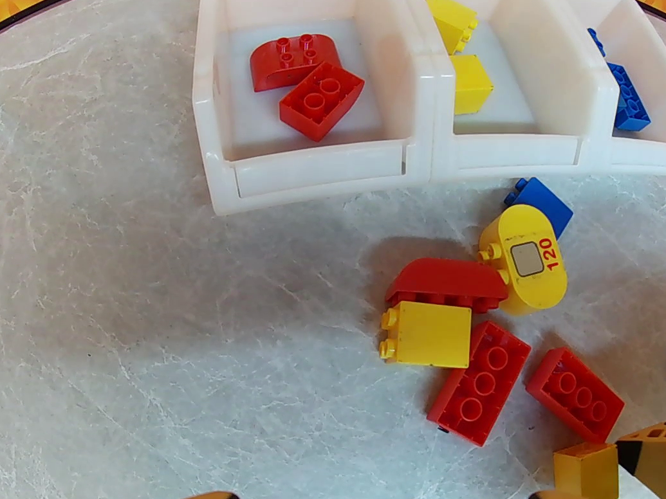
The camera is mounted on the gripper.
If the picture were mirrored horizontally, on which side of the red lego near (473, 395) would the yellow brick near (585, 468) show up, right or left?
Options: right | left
left

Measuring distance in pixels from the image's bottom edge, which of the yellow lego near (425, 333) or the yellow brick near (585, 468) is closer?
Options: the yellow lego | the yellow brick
the yellow brick

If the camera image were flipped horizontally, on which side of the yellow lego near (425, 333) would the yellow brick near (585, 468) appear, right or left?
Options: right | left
left

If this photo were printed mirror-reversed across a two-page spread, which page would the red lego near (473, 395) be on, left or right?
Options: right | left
left

